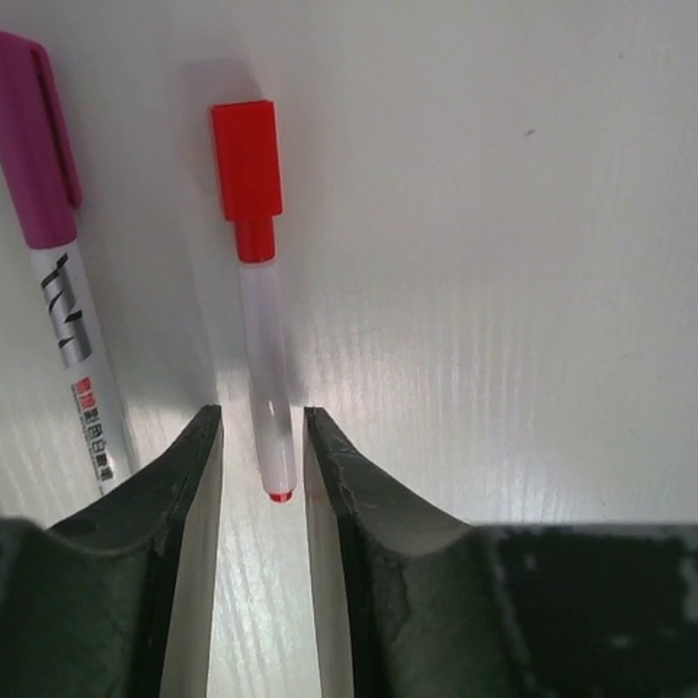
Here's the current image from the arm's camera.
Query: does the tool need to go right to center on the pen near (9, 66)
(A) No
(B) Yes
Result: (A)
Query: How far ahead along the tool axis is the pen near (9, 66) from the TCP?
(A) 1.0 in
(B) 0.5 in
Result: (A)
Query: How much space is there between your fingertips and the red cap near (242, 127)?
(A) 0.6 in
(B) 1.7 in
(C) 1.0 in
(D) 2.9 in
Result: (D)
